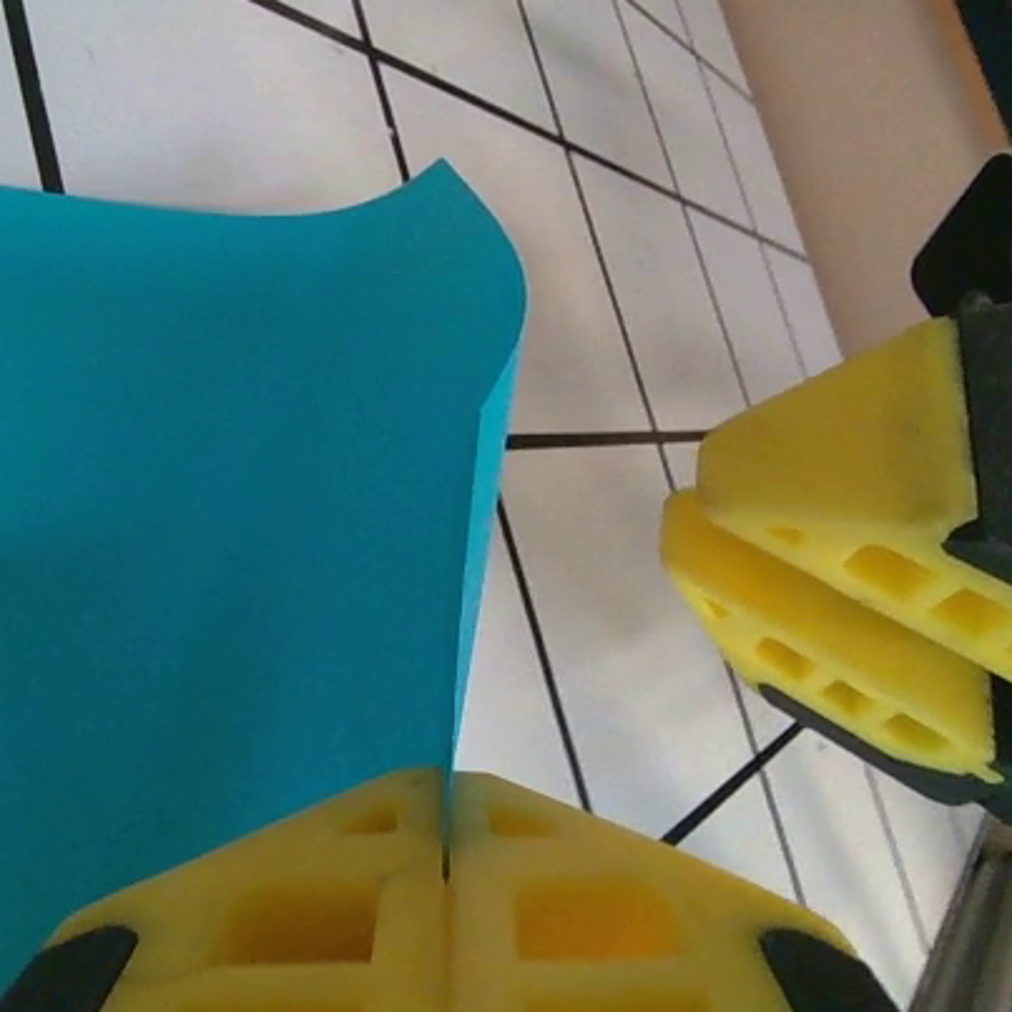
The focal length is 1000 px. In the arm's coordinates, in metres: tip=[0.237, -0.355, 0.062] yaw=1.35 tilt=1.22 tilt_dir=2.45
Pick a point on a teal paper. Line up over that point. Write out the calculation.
Teal paper: at (174, 455)
Going straight down, the gripper lands at: (102, 872)
Error right in the picture ≈ 0.000 m
Error up in the picture ≈ 0.058 m
Picture right, in the arm's axes = (cos(yaw), sin(yaw)) = (cos(1.35), sin(1.35)) = (0.219, 0.976)
Picture up, in the arm's axes = (-sin(yaw), cos(yaw)) = (-0.976, 0.219)
Move = error right * picture right + error up * picture up = 0.000 * (0.219, 0.976) + 0.058 * (-0.976, 0.219) = (-0.057, 0.013) m
New position = tip + move = (0.237, -0.355) + (-0.057, 0.013) = (0.180, -0.342) m
Distance to move = sqrt((-0.057)^2 + 0.013^2) = 0.058 m
Lined up already (within 0.02 m)? 0.058 >= 0.02, so no
